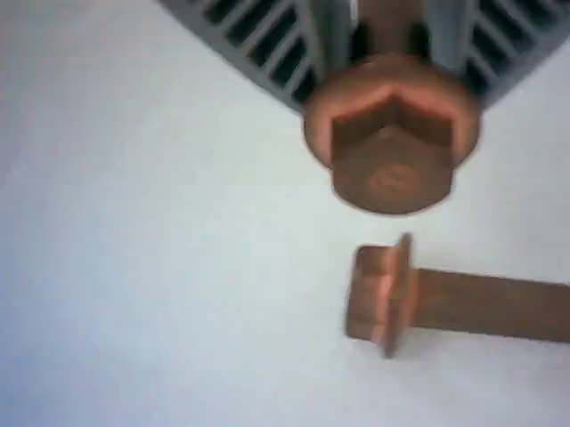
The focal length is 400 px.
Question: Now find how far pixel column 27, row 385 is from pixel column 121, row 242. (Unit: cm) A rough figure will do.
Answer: 11 cm

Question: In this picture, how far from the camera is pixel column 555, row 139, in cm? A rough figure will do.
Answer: 18 cm

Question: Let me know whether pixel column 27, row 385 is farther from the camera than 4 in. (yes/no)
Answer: Yes

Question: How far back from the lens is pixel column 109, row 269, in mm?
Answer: 189 mm

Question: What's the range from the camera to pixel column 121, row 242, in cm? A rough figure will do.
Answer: 18 cm

